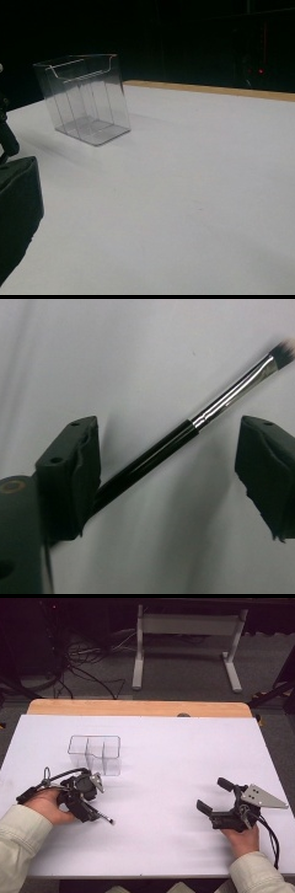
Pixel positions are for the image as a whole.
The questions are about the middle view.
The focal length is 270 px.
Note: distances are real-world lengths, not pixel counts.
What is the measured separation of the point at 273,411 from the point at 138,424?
0.184 feet

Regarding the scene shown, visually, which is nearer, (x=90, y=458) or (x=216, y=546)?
(x=90, y=458)

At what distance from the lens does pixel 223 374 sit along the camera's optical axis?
0.108 m

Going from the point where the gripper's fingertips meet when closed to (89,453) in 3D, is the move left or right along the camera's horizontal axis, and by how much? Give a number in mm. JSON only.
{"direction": "left", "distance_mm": 31}

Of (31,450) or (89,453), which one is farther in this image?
(31,450)

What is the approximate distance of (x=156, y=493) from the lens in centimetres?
11.1

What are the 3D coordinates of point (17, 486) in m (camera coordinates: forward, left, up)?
(0.069, 0.033, -0.010)

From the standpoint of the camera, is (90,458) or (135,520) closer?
(90,458)

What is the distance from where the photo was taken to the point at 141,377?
0.108 m

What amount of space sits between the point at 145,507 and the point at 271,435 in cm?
5.6

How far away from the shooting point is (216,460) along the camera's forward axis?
0.110 m

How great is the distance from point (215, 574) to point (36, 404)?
10.3cm

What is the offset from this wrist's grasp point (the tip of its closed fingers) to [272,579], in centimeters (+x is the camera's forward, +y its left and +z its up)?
(0.1, -4.2, -5.1)

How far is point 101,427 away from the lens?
0.109 meters

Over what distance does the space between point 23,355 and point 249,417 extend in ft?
0.301

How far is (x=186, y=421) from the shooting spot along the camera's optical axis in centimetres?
10.8

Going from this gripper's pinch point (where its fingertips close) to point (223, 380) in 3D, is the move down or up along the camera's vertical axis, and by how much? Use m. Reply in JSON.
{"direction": "up", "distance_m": 0.033}

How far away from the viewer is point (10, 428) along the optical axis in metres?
0.108

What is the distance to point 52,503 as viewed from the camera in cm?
7.3

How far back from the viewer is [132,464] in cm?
10.9

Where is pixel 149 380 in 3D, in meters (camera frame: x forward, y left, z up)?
(0.108, -0.001, 0.027)

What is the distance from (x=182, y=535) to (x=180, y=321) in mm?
88

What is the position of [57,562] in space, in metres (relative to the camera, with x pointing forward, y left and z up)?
(0.112, 0.038, -0.049)

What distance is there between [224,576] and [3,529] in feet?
0.306

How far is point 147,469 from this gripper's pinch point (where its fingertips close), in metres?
0.013
